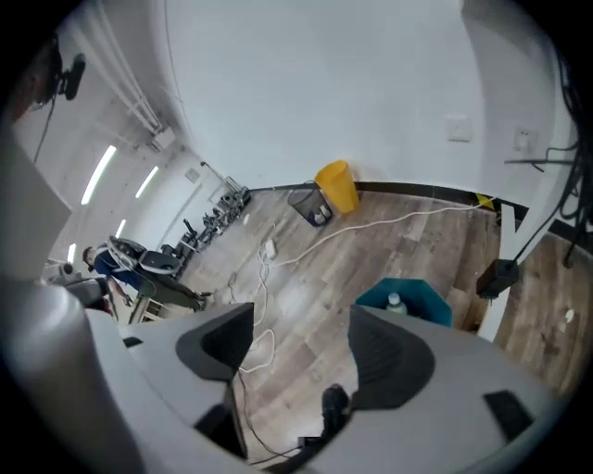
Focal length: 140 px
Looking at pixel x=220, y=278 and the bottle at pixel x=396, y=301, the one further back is pixel x=220, y=278.
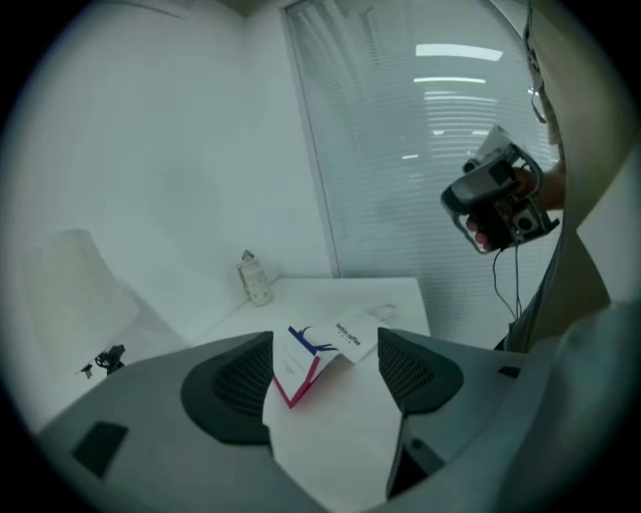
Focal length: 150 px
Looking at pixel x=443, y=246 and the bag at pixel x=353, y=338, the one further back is pixel x=443, y=246.
